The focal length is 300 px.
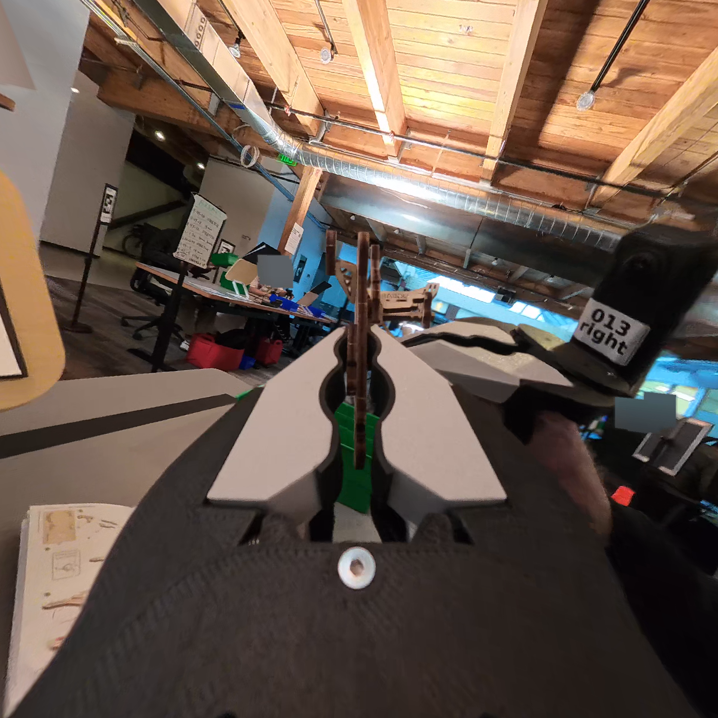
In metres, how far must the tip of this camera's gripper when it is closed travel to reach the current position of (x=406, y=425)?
0.079

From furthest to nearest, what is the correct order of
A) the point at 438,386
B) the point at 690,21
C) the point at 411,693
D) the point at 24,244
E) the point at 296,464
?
1. the point at 690,21
2. the point at 24,244
3. the point at 438,386
4. the point at 296,464
5. the point at 411,693

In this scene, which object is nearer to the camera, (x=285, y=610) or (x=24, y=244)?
(x=285, y=610)

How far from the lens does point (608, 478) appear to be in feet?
6.930

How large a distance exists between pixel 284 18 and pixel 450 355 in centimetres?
453.5

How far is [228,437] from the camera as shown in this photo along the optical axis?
7.7cm

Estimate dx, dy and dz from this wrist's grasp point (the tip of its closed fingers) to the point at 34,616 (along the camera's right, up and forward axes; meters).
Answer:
(-0.231, -0.198, 0.062)

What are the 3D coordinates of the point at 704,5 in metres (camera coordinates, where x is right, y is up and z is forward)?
(2.079, 2.128, 1.811)

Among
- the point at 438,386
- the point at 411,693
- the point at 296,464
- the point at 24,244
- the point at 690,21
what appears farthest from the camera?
the point at 690,21

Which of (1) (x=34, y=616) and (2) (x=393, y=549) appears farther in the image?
(1) (x=34, y=616)

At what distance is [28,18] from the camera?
284.1cm

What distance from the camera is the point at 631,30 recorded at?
1.986m

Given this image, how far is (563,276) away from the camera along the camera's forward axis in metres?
3.828

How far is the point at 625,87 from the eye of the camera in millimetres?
2432

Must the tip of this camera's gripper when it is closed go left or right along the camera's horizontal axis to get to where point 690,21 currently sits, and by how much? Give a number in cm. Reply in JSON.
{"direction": "right", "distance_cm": 209.7}

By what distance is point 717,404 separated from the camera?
483.6cm

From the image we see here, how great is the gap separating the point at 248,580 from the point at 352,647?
1.8cm

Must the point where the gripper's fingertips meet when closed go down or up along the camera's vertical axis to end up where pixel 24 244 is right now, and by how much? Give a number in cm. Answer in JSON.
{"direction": "up", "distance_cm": 8.3}

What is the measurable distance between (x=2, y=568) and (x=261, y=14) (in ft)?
14.438

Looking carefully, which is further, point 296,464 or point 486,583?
point 296,464

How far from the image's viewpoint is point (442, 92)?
3171 millimetres

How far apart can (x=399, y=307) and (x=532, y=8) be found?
2871 millimetres

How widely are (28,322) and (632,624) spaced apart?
370 millimetres

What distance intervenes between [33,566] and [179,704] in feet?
1.109

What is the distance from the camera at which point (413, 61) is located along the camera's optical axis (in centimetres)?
293.5

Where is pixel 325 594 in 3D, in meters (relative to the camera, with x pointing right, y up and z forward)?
(-0.005, -0.036, 0.046)

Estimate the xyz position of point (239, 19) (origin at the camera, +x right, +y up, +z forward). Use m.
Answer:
(-1.094, 3.099, 2.750)
